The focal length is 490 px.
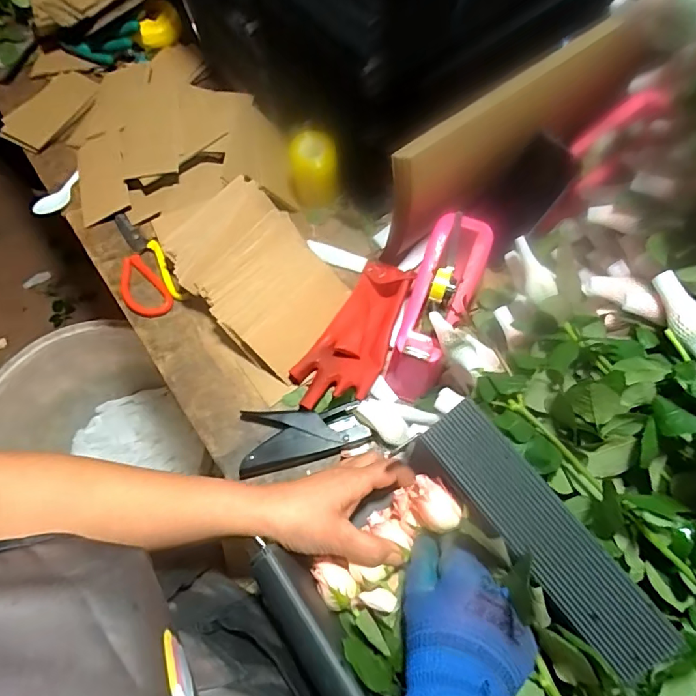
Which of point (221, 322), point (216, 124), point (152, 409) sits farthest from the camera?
point (152, 409)

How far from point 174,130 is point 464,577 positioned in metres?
0.657

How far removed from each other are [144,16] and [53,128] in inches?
9.01

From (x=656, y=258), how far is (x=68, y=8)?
91.7 centimetres

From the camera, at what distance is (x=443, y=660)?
1.063ft

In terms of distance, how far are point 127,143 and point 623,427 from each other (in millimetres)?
740

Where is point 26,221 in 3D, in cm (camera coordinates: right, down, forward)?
(-110.9, -43.7, 168.6)

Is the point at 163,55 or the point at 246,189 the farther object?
the point at 163,55

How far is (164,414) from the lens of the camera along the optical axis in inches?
54.55

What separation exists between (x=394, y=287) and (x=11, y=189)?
5.967 feet

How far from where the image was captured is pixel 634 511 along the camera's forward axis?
0.403 meters

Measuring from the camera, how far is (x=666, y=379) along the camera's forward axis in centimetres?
44.2

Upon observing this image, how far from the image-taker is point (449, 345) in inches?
19.48

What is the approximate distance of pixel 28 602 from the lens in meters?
0.212

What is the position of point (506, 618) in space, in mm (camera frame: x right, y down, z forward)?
(110, 188, 340)

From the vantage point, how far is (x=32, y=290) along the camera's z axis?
161.3 centimetres

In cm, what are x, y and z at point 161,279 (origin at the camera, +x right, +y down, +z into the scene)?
(-25.3, -9.3, 66.5)

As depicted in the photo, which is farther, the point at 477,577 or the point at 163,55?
the point at 163,55

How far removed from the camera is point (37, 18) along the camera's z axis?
814 mm

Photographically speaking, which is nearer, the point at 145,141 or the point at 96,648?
the point at 96,648

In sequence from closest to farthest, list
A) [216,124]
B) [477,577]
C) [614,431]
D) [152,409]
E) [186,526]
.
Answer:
[477,577] → [186,526] → [614,431] → [216,124] → [152,409]

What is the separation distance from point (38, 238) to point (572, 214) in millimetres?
1707

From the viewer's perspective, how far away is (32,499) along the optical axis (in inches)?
13.84
